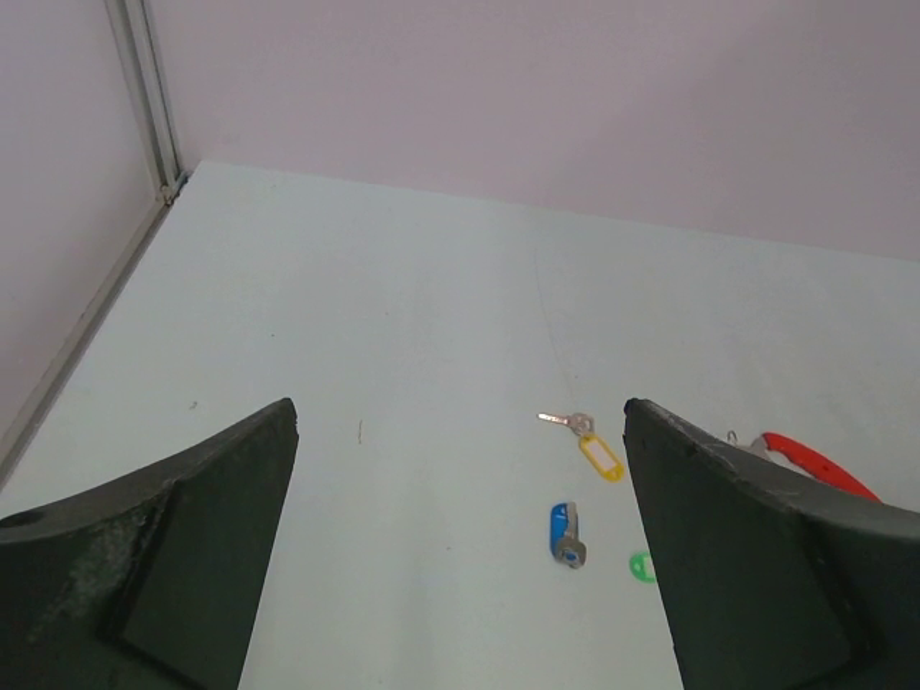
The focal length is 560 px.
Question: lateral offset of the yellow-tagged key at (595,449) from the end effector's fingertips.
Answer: The left/right displacement of the yellow-tagged key at (595,449) relative to the tool tip is 11.9 centimeters to the right.

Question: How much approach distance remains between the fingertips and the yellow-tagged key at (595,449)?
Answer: The forward distance from the fingertips along the tool axis to the yellow-tagged key at (595,449) is 16.8 centimeters.

